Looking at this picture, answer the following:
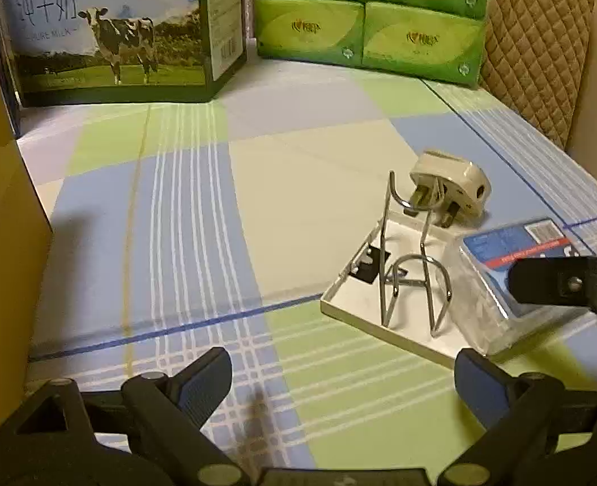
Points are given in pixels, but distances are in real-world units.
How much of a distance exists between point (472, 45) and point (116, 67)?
37.1 centimetres

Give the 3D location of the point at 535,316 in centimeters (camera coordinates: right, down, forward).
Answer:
(10.8, 3.4, 17.0)

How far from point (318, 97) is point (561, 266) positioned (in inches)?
12.75

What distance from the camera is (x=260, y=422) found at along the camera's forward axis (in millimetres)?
174

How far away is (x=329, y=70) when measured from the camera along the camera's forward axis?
452 mm

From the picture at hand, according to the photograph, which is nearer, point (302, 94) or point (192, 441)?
point (192, 441)

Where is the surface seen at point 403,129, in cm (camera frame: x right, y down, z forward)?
(9.0, -10.0, 35.4)

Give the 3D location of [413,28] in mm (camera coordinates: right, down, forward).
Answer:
(117, -230, 398)

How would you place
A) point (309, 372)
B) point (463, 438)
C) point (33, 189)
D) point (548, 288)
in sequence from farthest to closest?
point (33, 189), point (309, 372), point (463, 438), point (548, 288)

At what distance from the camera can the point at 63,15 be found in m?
0.343

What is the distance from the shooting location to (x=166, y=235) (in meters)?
0.263

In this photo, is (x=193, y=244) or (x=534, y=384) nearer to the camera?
(x=534, y=384)

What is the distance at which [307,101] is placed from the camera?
0.394 m

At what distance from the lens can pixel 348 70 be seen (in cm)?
45.2

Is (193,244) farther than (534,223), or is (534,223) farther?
(193,244)

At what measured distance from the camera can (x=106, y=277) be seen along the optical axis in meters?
0.237

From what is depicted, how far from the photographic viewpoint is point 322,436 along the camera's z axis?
0.553 ft

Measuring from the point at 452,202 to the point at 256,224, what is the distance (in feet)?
0.413

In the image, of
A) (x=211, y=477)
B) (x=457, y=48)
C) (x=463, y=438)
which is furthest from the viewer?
(x=457, y=48)

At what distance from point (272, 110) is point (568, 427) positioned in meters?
0.358

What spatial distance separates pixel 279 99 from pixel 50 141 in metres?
0.236

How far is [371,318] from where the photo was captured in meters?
0.211

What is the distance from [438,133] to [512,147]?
0.227 feet
